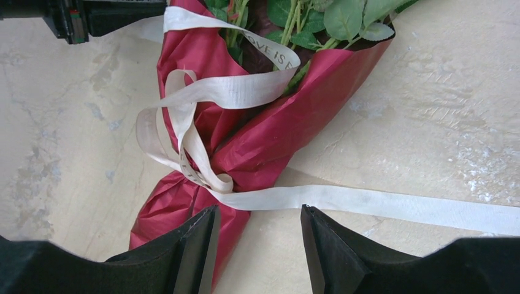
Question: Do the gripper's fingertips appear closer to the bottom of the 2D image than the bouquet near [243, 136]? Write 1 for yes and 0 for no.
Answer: 1

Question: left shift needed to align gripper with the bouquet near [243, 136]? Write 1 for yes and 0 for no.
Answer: 1

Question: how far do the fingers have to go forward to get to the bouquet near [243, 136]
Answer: 3.5 in

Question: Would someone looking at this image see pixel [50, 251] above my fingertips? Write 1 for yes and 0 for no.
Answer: 0

